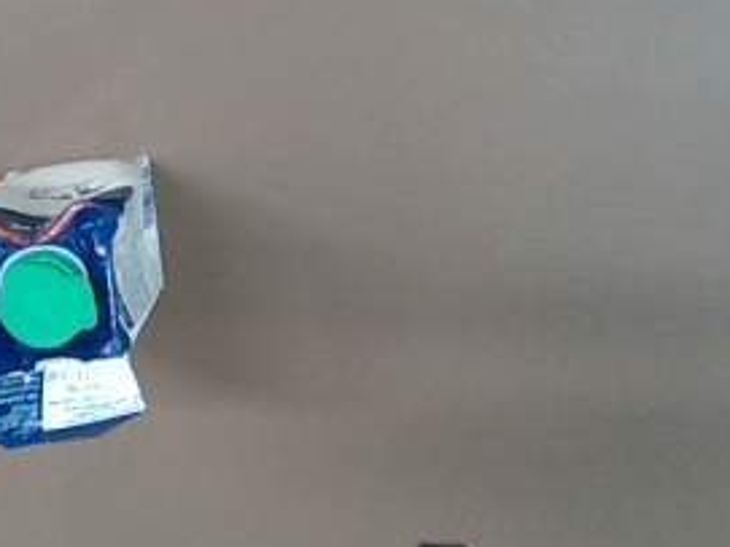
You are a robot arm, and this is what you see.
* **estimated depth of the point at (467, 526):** 60.0 centimeters
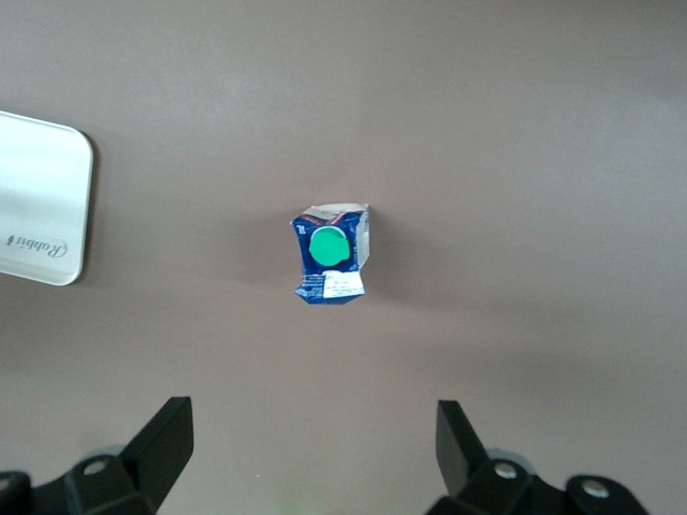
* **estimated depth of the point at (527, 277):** 54.8 centimeters
